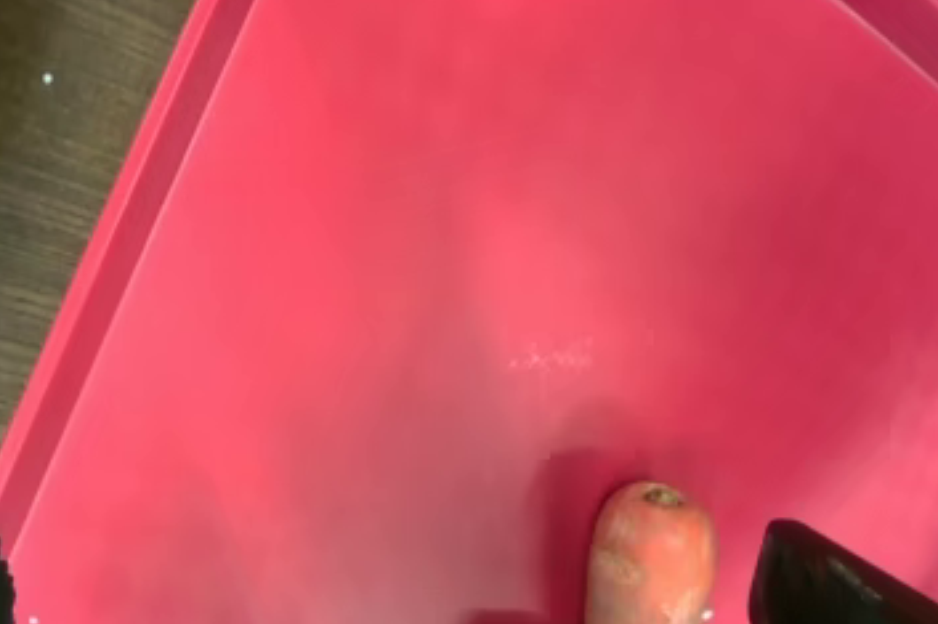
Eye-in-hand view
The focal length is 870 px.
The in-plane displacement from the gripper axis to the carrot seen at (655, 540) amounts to 7.7 centimeters to the right and 10.5 centimeters down.
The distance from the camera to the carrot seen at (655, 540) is 24.1 centimeters.
